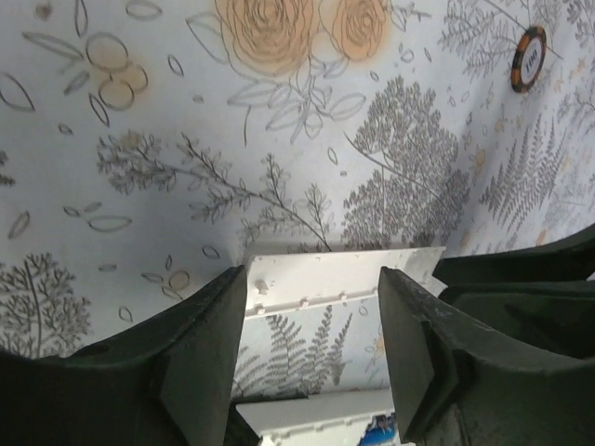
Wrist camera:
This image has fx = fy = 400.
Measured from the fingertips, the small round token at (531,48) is 20.6 cm away.
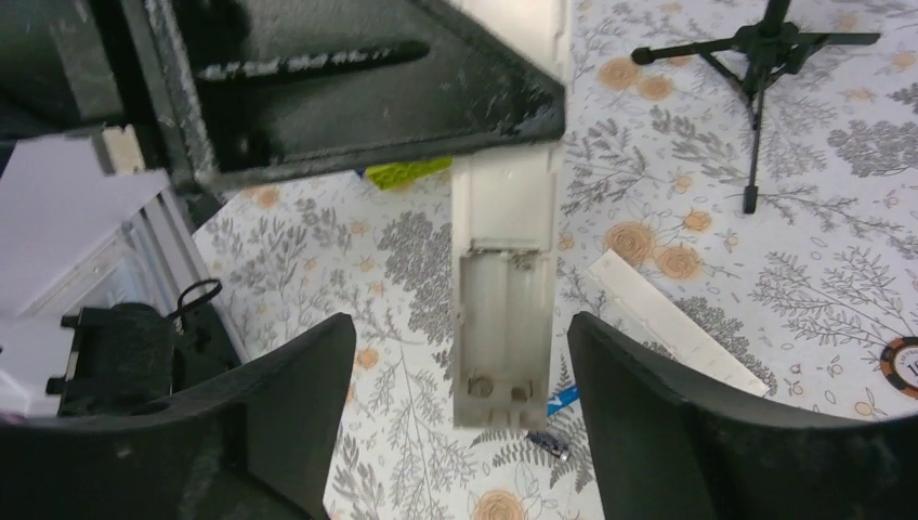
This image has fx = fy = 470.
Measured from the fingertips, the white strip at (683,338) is 25.8 cm away.
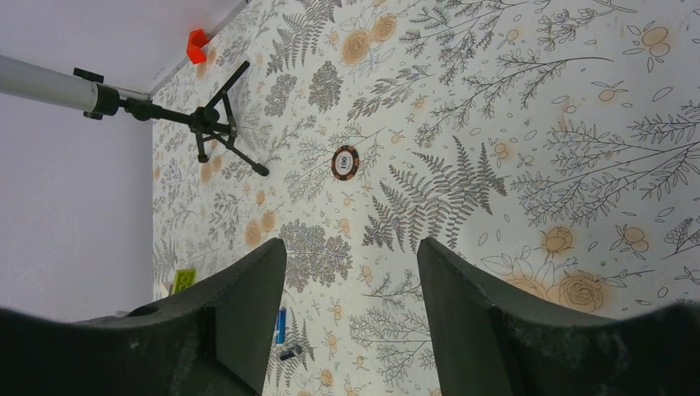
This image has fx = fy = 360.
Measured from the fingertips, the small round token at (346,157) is 25.9 cm away.
